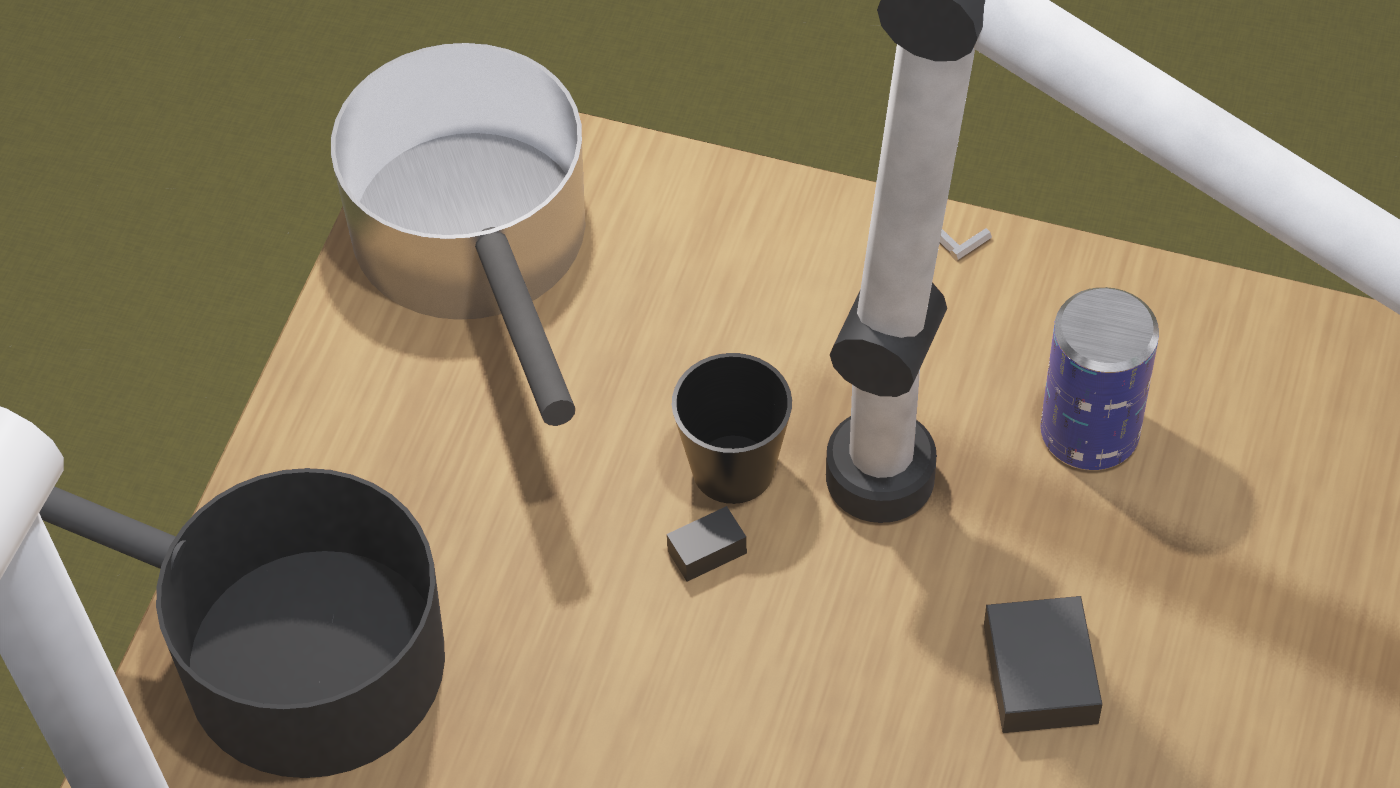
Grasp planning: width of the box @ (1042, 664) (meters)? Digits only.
0.06

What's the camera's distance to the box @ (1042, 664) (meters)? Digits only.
1.82

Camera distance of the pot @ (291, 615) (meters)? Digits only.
1.87

